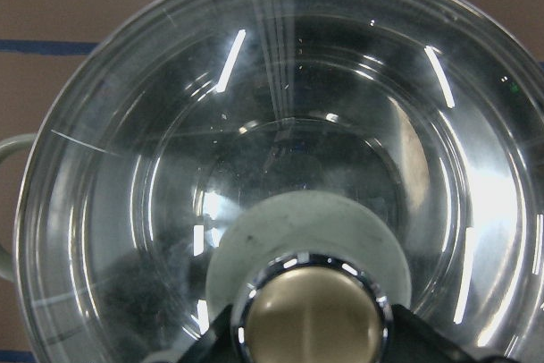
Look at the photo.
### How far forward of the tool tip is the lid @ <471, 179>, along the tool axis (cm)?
6.5 cm

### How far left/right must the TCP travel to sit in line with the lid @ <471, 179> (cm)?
8.8 cm to the right

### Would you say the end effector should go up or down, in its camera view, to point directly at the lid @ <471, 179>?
up

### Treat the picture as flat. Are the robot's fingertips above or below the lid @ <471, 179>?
below

